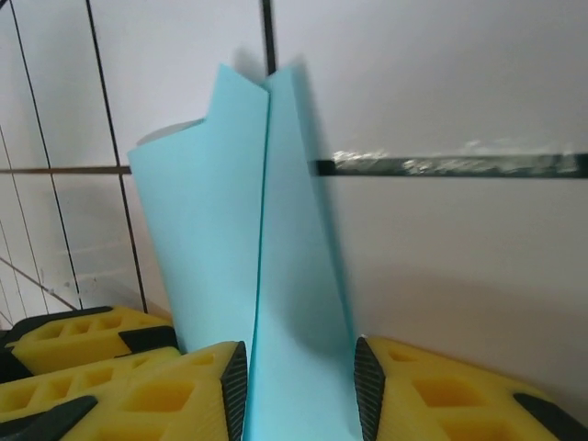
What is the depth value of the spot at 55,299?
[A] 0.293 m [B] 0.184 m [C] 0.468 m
[A]
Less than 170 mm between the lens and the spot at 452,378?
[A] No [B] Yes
[B]
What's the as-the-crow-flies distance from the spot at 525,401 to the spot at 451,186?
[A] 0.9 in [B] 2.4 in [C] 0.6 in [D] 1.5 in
[D]
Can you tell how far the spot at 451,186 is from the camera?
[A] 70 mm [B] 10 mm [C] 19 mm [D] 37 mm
[A]
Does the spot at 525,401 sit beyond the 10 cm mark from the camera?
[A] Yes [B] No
[B]
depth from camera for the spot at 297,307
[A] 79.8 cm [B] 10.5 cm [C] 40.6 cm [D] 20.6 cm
[B]
